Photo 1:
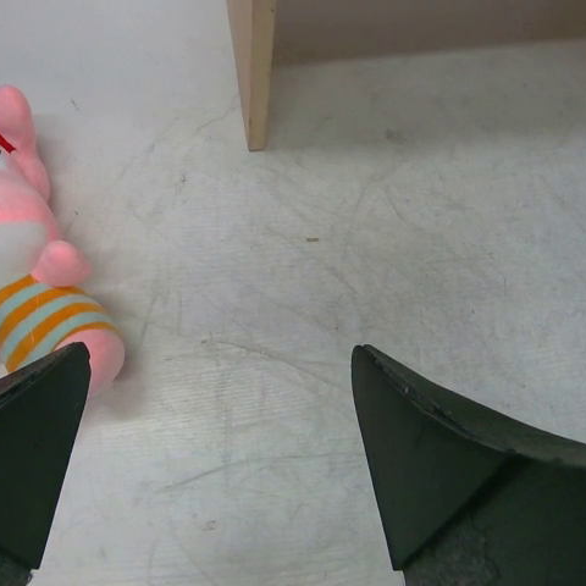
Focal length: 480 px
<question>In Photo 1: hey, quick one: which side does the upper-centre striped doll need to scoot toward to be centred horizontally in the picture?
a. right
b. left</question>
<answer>a</answer>
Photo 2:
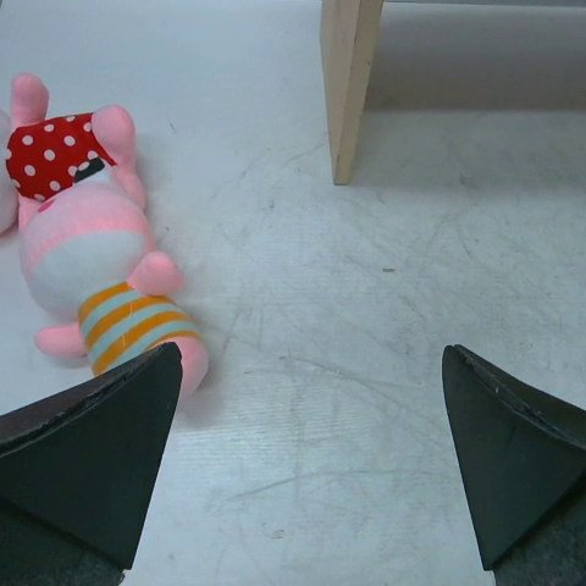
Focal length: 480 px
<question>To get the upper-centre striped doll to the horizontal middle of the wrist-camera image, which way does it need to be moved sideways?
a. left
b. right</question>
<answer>b</answer>
